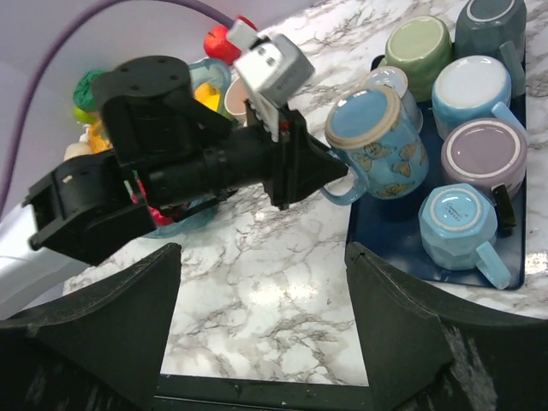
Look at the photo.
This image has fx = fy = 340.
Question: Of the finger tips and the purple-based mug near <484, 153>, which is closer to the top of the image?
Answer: the purple-based mug near <484, 153>

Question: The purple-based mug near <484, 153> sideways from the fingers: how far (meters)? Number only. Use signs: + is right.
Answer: +0.237

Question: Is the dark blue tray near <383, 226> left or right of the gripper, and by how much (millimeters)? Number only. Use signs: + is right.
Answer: +161

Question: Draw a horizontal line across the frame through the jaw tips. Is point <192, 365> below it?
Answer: yes

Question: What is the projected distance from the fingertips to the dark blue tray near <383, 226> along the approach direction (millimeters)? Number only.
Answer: 207

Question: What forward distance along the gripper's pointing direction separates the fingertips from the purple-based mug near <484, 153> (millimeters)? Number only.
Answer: 199

